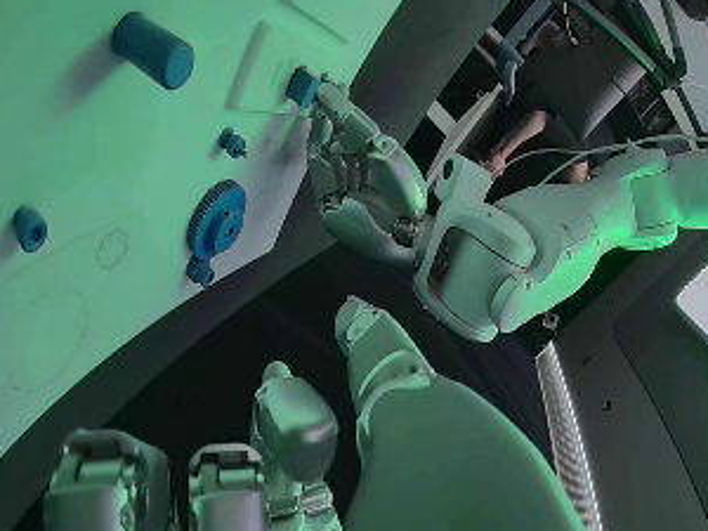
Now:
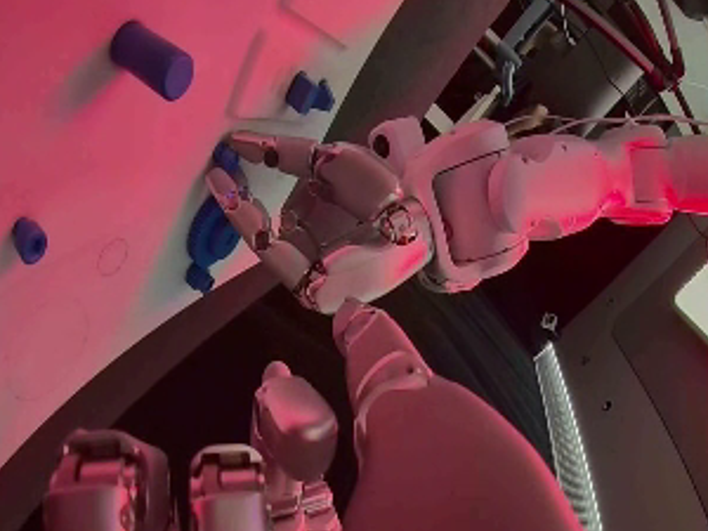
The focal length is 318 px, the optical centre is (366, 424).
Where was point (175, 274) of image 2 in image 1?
[176, 267]
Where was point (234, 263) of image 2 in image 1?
[236, 256]
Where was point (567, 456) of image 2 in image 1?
[567, 454]
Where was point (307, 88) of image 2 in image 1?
[308, 82]
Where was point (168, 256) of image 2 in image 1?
[169, 248]
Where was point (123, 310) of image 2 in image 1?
[124, 302]
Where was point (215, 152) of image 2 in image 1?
[216, 144]
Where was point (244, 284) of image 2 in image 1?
[245, 278]
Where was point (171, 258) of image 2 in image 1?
[171, 250]
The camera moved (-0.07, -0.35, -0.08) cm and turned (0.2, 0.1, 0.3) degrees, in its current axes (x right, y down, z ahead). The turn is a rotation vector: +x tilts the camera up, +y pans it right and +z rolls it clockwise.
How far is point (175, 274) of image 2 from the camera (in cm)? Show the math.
Match in image 1: (176, 267)
Lens distortion: too large to triangulate
Depth by eye ≈ 23.5 cm
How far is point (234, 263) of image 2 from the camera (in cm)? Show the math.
Match in image 1: (236, 256)
Lens distortion: too large to triangulate
Depth by eye ≈ 32.1 cm
